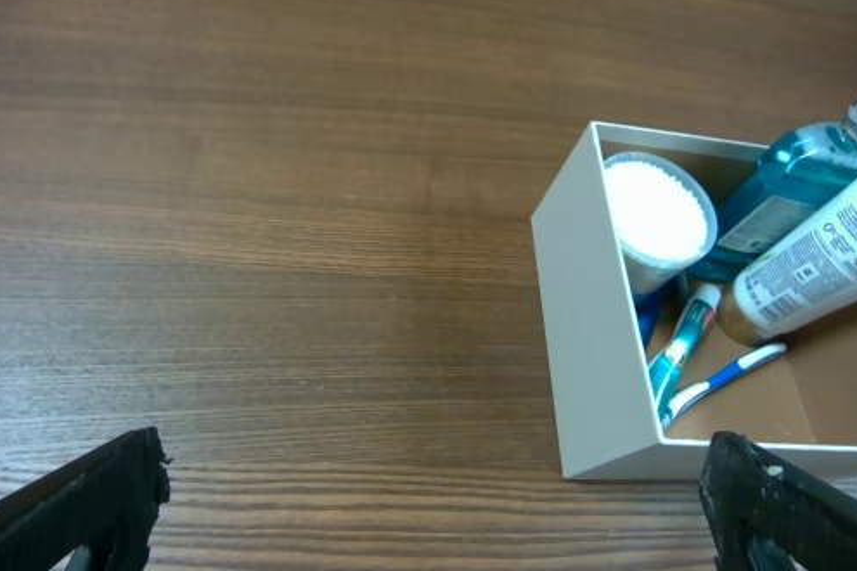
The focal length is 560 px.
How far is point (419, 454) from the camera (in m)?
0.315
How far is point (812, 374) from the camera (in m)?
0.376
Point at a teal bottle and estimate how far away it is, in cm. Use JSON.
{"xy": [809, 165], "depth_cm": 31.0}
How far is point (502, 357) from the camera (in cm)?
35.5
